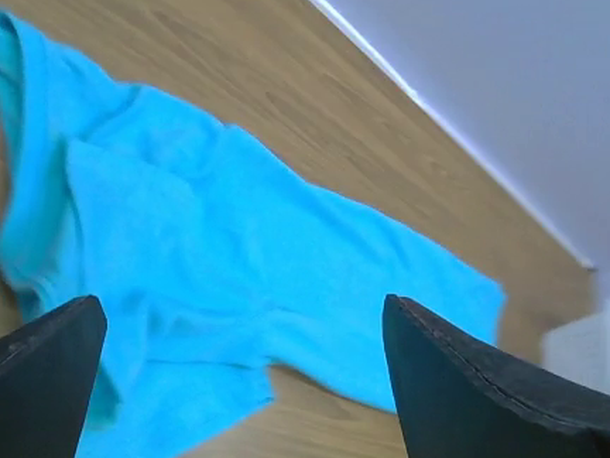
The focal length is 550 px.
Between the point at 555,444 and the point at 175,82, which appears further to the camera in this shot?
the point at 175,82

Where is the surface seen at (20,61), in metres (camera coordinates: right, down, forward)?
(-0.172, -0.101, 0.323)

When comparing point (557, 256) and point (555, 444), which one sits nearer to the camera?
point (555, 444)

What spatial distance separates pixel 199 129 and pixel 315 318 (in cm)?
18.4

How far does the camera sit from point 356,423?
496mm

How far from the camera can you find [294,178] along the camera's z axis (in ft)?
1.557

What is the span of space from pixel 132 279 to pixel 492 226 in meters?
0.543

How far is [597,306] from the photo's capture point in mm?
985

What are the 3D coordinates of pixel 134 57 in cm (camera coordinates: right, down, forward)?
(-12.6, -12.6, 40.1)

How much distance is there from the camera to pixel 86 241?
1.044ft

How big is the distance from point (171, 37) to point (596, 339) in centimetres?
62.5

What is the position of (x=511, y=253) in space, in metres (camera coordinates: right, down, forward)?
(0.283, 0.035, 0.781)

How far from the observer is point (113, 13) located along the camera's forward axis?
15.58 inches

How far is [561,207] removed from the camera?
0.867 meters

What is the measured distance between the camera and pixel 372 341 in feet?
1.723

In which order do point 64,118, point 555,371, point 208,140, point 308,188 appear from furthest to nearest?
point 555,371, point 308,188, point 208,140, point 64,118

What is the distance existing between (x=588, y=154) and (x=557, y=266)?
20.7 centimetres

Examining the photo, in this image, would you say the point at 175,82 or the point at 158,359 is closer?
the point at 158,359

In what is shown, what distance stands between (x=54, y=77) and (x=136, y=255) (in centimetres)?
12.2

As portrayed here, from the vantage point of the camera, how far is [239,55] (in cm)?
47.9

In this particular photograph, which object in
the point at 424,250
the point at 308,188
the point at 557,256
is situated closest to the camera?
the point at 308,188

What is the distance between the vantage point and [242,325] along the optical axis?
0.399 m

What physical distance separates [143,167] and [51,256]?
0.094 m
